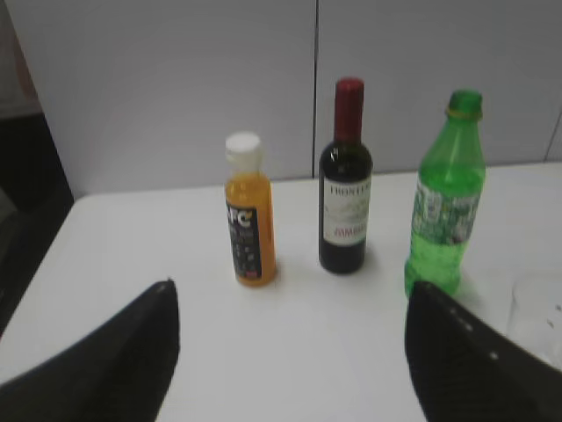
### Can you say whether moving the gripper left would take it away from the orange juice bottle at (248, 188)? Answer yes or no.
no

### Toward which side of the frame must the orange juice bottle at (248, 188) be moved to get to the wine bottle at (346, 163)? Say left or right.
right

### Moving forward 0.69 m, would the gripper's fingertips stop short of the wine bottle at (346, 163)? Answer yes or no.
no

